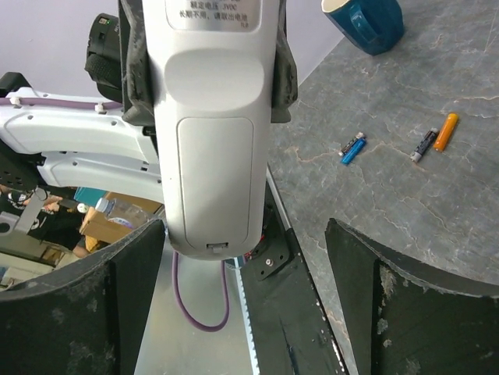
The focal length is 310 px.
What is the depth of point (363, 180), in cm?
39.5
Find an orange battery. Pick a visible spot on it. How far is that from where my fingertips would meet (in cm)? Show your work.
Where the fingertips would meet: pixel (243, 225), depth ≈ 14.9 cm
Orange battery: pixel (447, 128), depth ≈ 32.7 cm
Forward = object depth - fingertip depth = 32.7 - 14.9 = 17.8 cm
Right of the fingertips ≈ 21.9 cm
Down from the fingertips ≈ -8.3 cm
Distance = sqrt(forward^2 + right^2 + down^2) = sqrt(17.8^2 + 21.9^2 + (-8.3)^2) = 29.4 cm
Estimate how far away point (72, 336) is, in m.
0.071
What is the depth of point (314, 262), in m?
0.398
